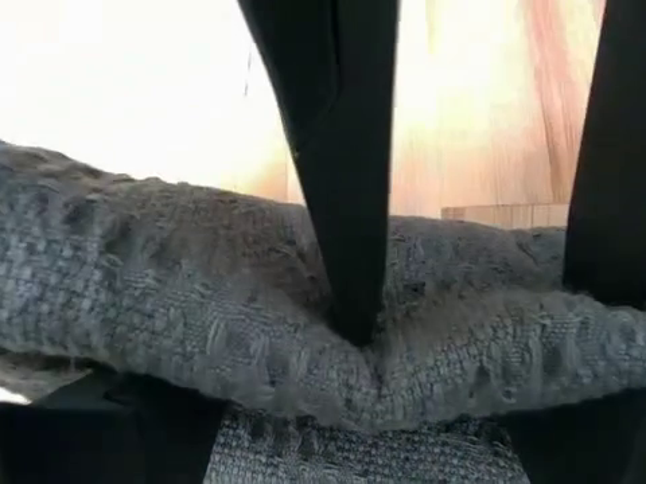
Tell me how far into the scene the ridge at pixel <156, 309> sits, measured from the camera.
Depth: 6.2 cm.

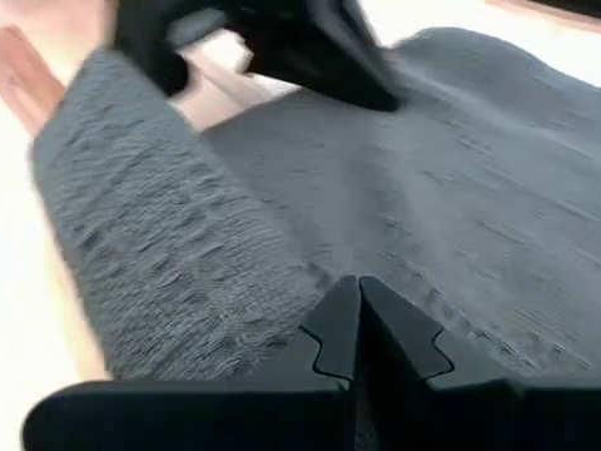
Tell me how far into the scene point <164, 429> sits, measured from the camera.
Depth: 3.6 cm.

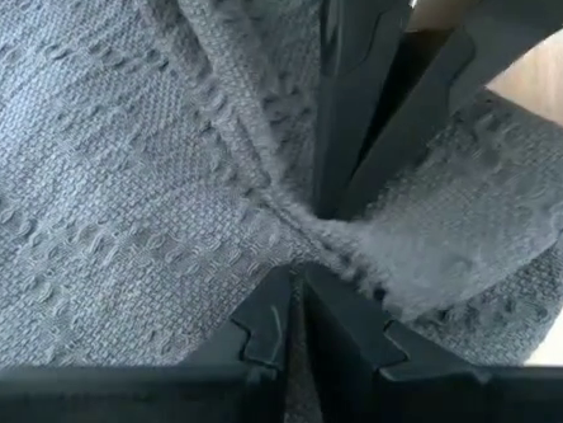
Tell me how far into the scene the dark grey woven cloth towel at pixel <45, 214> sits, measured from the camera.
Depth: 11.6 cm.

